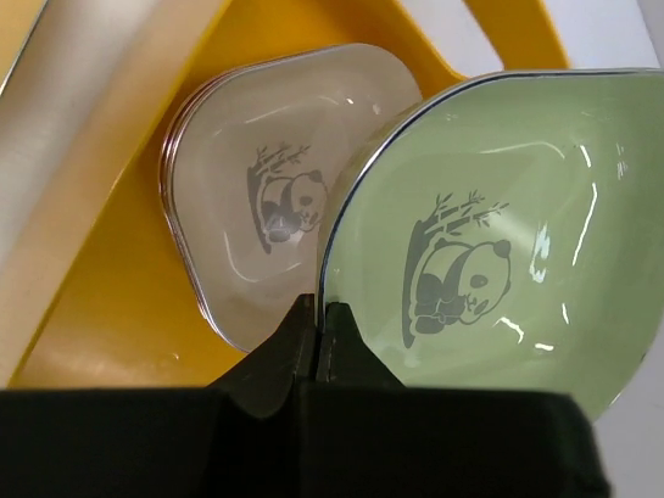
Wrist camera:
the point at (428,348) camera depth	182 millimeters
the point at (139,285) to the point at (57,22) dist	120 millimeters
camera range to the point at (166,94)	222 millimeters
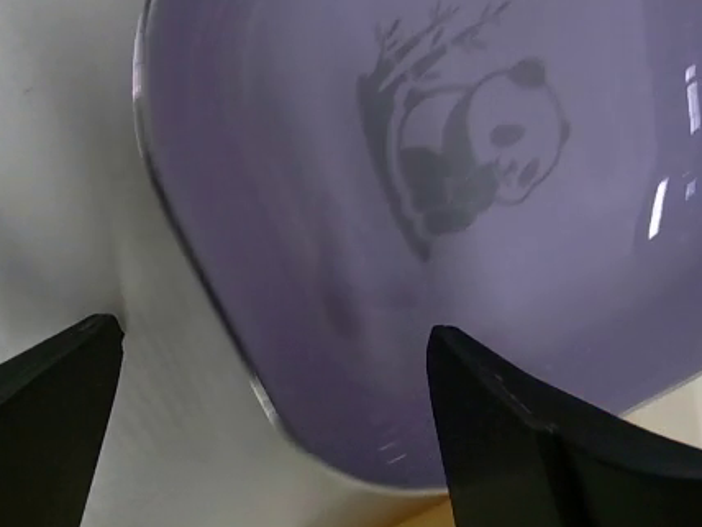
the point at (122,463) camera depth	161 millimeters
the point at (527,71) to the point at (202,362) dist	104 millimeters
camera range to the point at (17,473)	94 millimeters
